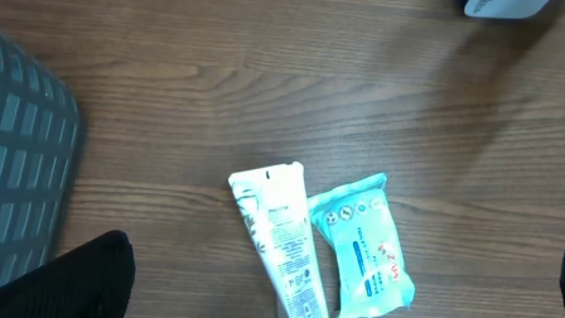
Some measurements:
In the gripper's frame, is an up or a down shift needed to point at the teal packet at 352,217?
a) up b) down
b
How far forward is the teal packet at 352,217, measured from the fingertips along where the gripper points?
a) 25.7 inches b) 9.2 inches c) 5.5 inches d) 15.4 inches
b
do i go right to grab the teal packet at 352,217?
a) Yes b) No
a
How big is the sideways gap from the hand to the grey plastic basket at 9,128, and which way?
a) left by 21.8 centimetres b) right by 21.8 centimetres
a
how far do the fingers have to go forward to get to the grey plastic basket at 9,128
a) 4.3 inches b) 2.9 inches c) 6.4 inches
c
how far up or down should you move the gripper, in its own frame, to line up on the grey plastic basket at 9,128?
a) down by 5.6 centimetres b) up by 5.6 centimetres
a
